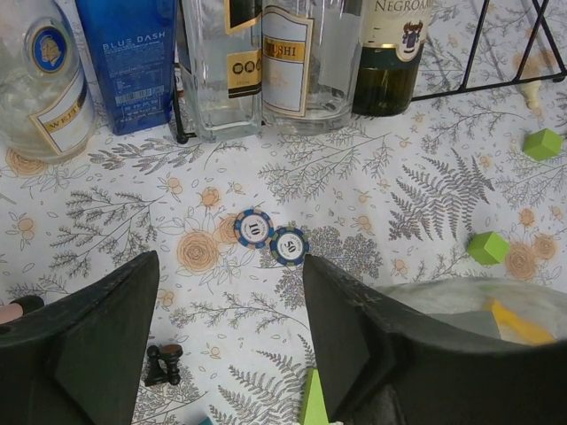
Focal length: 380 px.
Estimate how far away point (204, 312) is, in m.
0.354
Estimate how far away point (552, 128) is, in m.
0.483
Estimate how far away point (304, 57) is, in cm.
30.9
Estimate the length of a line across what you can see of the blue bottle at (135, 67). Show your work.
True size ≈ 5.9 cm
Endpoints: (94, 67), (173, 67)
Size in the image = 173 - 94 = 79 px
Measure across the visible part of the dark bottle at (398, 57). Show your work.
True size ≈ 5.5 cm
Endpoints: (362, 53), (419, 60)
Size in the image = √((419 - 362)² + (60 - 53)²) = 57 px
